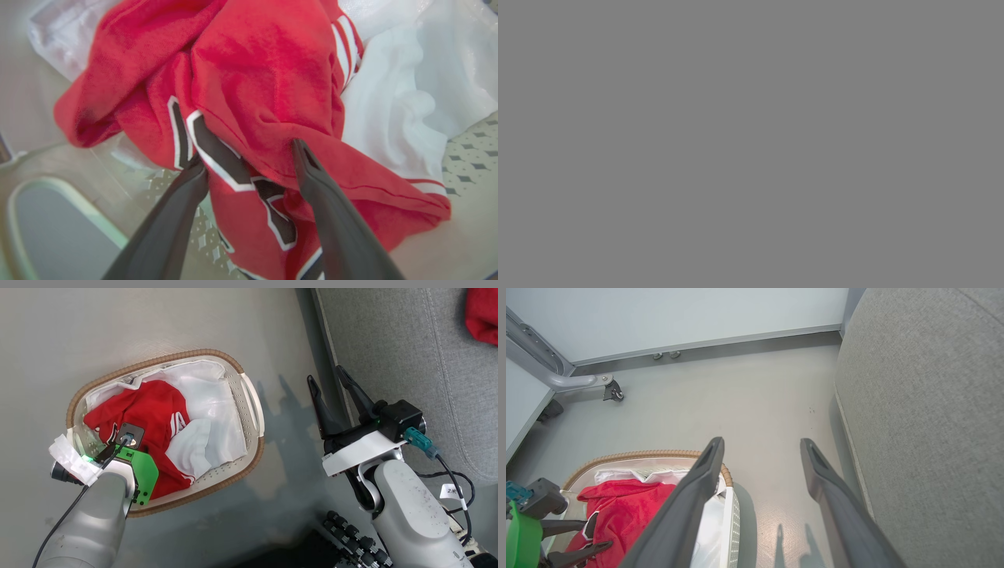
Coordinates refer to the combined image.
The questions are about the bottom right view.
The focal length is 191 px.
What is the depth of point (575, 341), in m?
0.587
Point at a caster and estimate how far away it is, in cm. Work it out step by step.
Pixel: (610, 391)
Endpoints: (613, 400), (614, 380)
Span in the image = √((614 − 613)² + (400 − 380)²) = 20 px
True span ≈ 6.4 cm
Distance = focal length × true span ÷ span in the image = 191 × 6.4 ÷ 20 = 61.1 cm
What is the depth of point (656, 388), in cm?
62.3
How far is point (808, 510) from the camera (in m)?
0.368
